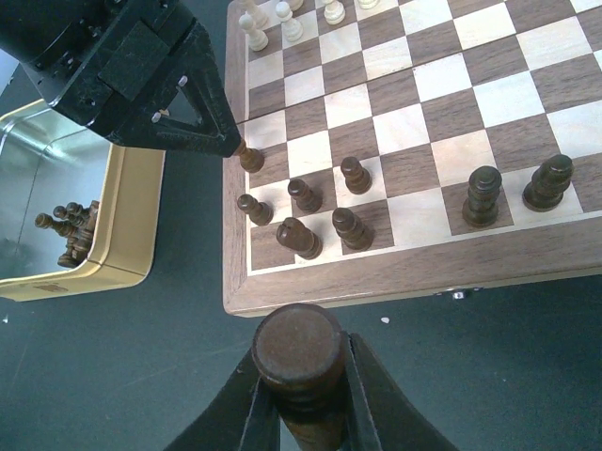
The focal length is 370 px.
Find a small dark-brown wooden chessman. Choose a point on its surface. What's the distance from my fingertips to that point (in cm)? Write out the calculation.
Where the fingertips would meet: pixel (307, 354), depth ≈ 9.6 cm
Small dark-brown wooden chessman: pixel (293, 235), depth ≈ 19.8 cm
Ahead = object depth - fingertip depth = 19.8 - 9.6 = 10.2 cm
Right of the fingertips ≈ -0.5 cm
Down from the fingertips ≈ -2.9 cm
Total distance = sqrt(ahead^2 + right^2 + down^2) = sqrt(10.2^2 + (-0.5)^2 + (-2.9)^2) = 10.6 cm
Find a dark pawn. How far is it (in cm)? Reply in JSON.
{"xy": [550, 180], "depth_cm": 15.7}
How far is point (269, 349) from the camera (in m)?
0.07
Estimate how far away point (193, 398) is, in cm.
25.2
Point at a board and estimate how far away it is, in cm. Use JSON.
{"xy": [429, 89], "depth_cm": 23.1}
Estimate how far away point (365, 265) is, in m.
0.21
